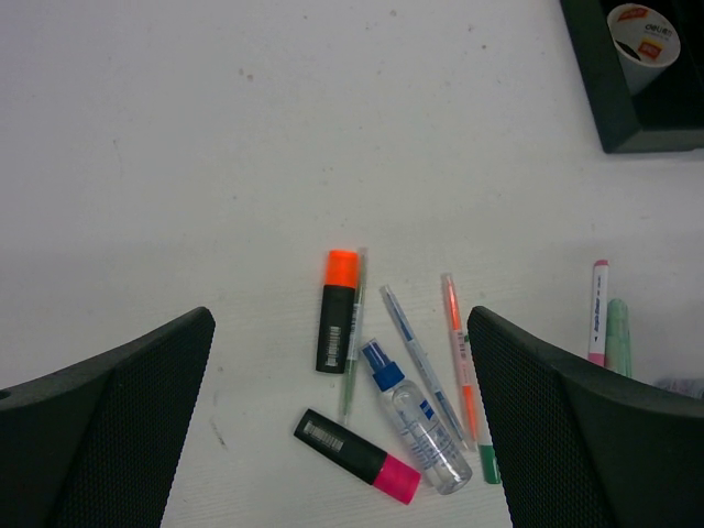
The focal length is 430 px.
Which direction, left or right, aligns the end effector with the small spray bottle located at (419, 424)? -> Right.
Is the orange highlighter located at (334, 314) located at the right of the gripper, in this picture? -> No.
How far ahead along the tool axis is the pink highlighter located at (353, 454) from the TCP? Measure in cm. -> 3.0 centimetres.
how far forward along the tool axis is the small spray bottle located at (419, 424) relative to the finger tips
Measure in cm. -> 4.8 centimetres.
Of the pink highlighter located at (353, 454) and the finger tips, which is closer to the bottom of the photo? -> The pink highlighter located at (353, 454).
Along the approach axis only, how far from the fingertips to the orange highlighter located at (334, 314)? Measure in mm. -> 127 millimetres.
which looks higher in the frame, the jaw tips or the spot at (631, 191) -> The spot at (631, 191).
